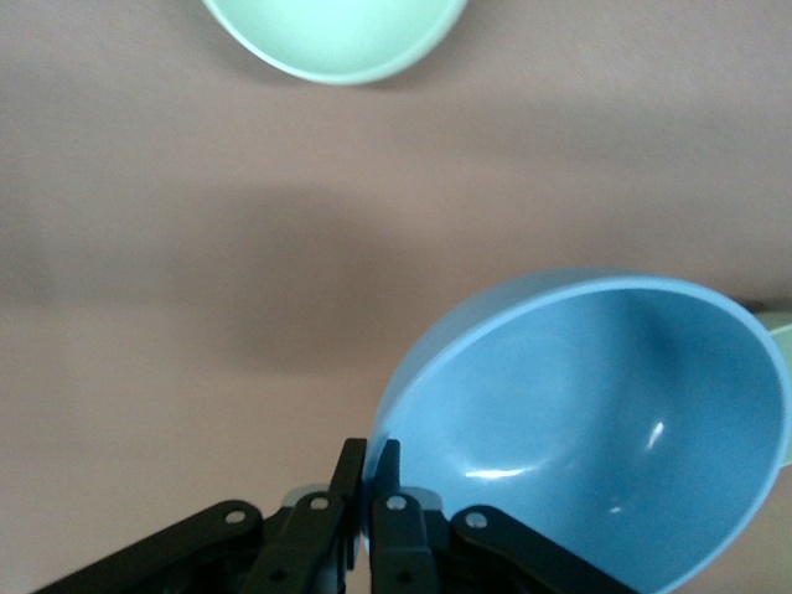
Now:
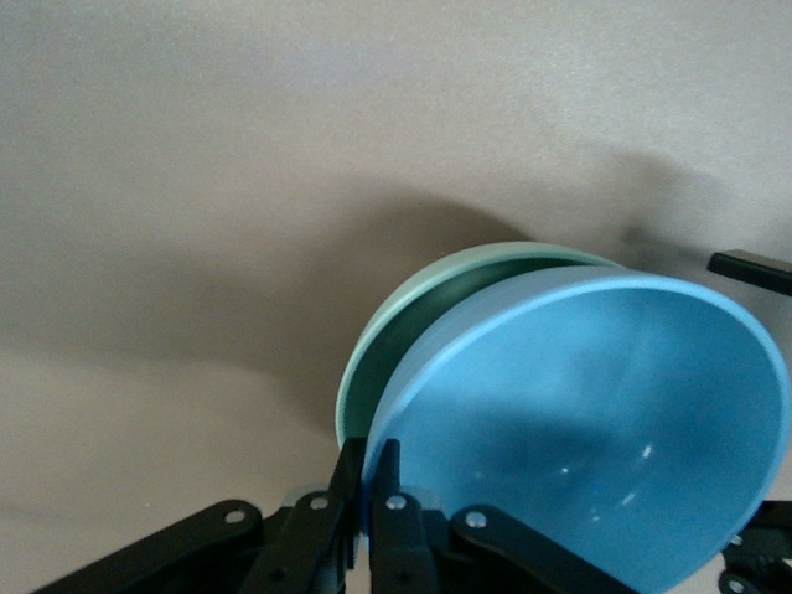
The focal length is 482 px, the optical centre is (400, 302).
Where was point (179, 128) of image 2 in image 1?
hidden
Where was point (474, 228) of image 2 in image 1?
hidden
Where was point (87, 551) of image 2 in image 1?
hidden
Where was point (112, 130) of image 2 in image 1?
hidden
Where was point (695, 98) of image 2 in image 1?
out of view
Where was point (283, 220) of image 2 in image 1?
hidden
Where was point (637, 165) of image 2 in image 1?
out of view
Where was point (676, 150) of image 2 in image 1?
out of view
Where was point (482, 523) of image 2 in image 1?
on the gripper
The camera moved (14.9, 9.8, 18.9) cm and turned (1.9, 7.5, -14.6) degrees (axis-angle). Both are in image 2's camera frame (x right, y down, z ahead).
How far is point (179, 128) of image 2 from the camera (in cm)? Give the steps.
In image 1: hidden, so can't triangulate
Depth by eye ~ 17.8 cm
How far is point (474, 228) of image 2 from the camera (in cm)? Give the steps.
In image 1: hidden, so can't triangulate
Depth by eye ~ 20.3 cm
